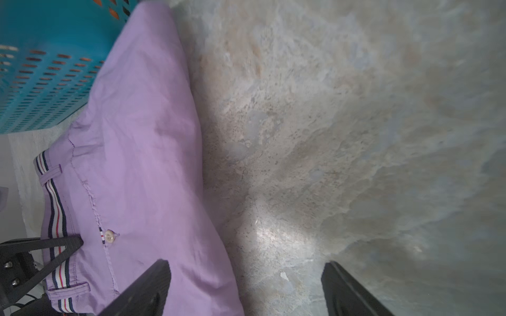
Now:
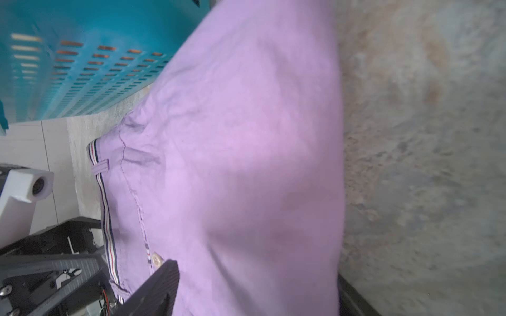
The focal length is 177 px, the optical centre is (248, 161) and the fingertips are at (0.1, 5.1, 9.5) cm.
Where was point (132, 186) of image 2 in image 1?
[82, 177]
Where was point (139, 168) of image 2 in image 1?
[86, 156]
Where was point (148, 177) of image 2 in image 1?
[94, 160]
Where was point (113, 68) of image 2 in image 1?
[69, 74]
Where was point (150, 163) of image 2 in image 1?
[96, 149]
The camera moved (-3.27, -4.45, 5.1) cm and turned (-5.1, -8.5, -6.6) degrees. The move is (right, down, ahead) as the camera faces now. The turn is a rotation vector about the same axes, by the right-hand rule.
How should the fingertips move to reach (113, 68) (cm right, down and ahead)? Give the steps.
Match in image 1: (69, 74)
Lens distortion: small, but non-square pixels can throw off triangulation
Depth by eye ≈ 10.0 cm
Right of the camera ≈ -7.6 cm
Down from the camera ≈ -4.9 cm
From the fingertips = (right, down, depth) - fingertips = (-7.6, -4.9, 10.0) - (0.1, 5.1, 9.5) = (-7.7, -10.0, 0.5) cm
If I closed now, would that point be between the fingertips? no
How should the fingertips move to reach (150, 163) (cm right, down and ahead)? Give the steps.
Match in image 1: (96, 149)
Lens distortion: small
With the camera's turn undone = (96, 149) rotated by (5.1, 8.5, 6.6) degrees = (138, 121)
Shift in y = 121 - 163 = -42 px
Pixels from centre = 121 - 161 = -40 px
Depth = (focal length · move down - pixels from centre · move ahead) / shift = (177 · (-4.45) - (-40) · 5.1) / (-42) = (-787.65 - (-204)) / (-42) = -583.65 / (-42) = 13.9 cm
Right of the camera = (x - centre x) · depth / focal length = (150 - 248) · 13.9 / 177 = -7.7 cm
Down from the camera = (y - centre y) · depth / focal length = (163 - 161) · 13.9 / 177 = 0.2 cm
From the fingertips = (right, down, depth) - fingertips = (-7.7, 0.2, 13.9) - (0.1, 5.1, 9.5) = (-7.8, -4.9, 4.4) cm
If I closed now, would that point be between the fingertips? no
